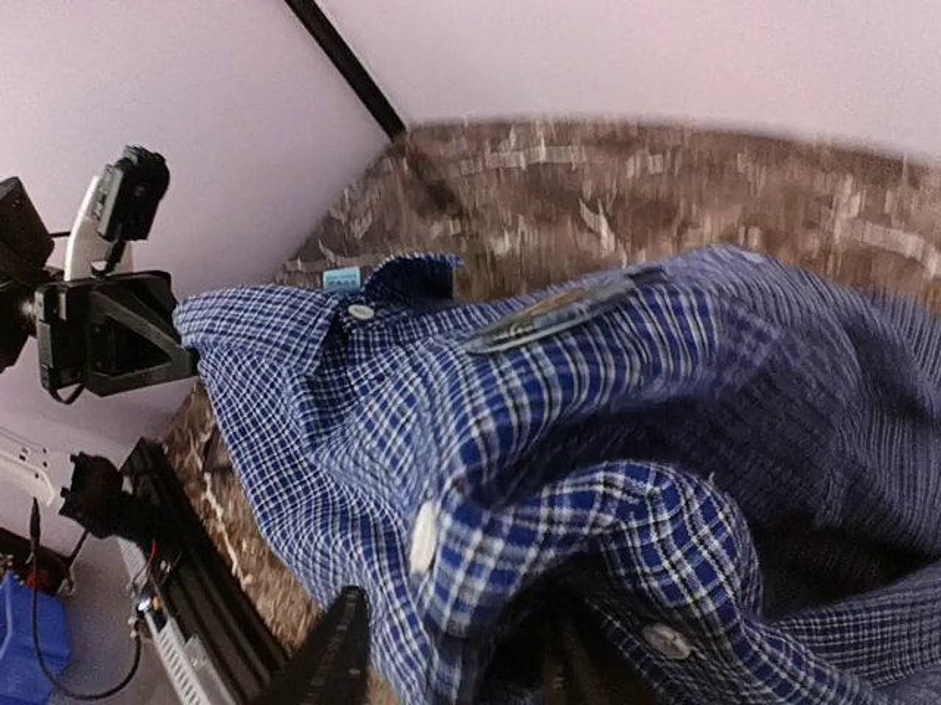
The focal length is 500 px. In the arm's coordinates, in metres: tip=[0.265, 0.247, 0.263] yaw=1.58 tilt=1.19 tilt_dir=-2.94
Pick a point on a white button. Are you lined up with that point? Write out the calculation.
White button: at (662, 638)
Spot straight below the gripper: (631, 661)
Error right in the image ≈ 0.040 m
Error up in the image ≈ -0.011 m (measured in the arm's xy plane; from this camera angle, the point appears above the landing spot)
Image right, in the arm's axes = (cos(yaw), sin(yaw)) = (cos(1.58), sin(1.58)) = (-0.009, 1.000)
Image up, in the arm's axes = (-sin(yaw), cos(yaw)) = (-1.000, -0.009)
Move = error right × image right + error up × image up = 0.040 × (-0.009, 1.000) + (-0.011) × (-1.000, -0.009) = (0.011, 0.040) m
Goal = tip + move = (0.265, 0.247) + (0.011, 0.040) = (0.276, 0.287) m
Distance to move = √(0.011² + 0.040²) = 0.041 m
Lined up (within 0.02 m)? 0.041 ≥ 0.02, so no
